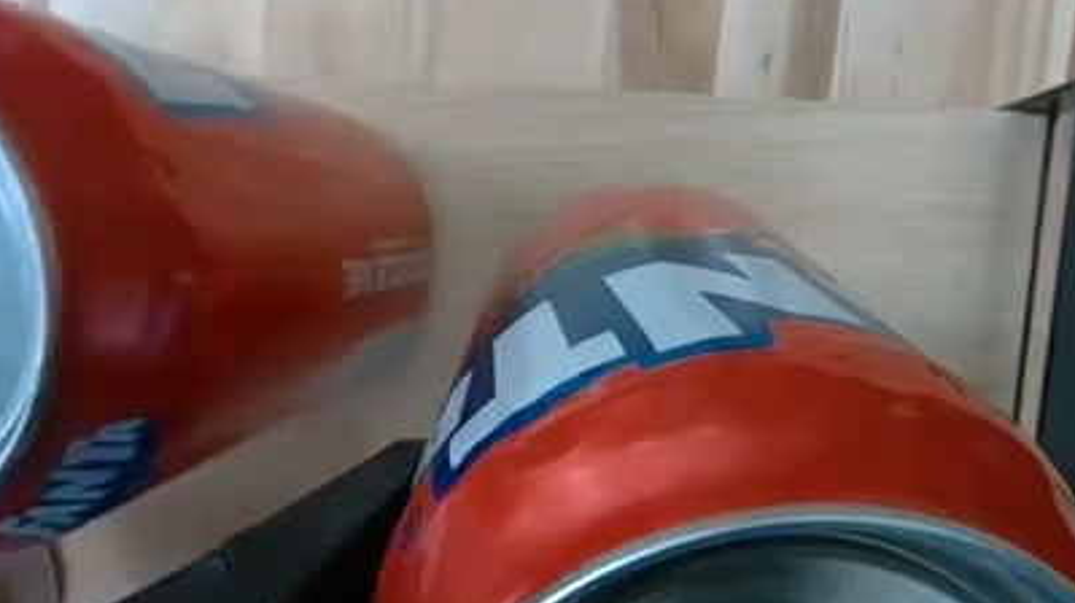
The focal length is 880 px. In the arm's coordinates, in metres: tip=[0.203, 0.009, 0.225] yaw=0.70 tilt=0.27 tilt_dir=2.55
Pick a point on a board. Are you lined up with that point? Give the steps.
Board: at (839, 176)
Going straight down, the gripper lands at: (708, 482)
Offset right in the image ~ 0.030 m
Offset up in the image ~ 0.047 m
Image right, in the arm's axes = (cos(yaw), sin(yaw)) = (cos(0.70), sin(0.70)) = (0.765, 0.644)
Image up, in the arm's axes = (-sin(yaw), cos(yaw)) = (-0.644, 0.765)
Move = offset right * image right + offset up * image up = 0.030 * (0.765, 0.644) + 0.047 * (-0.644, 0.765) = (-0.007, 0.055) m
Goal = tip + move = (0.203, 0.009) + (-0.007, 0.055) = (0.196, 0.064) m
Length of the move = sqrt((-0.007)**2 + 0.055**2) = 0.055 m
Lined up (within 0.02 m)? 0.055 >= 0.02, so no
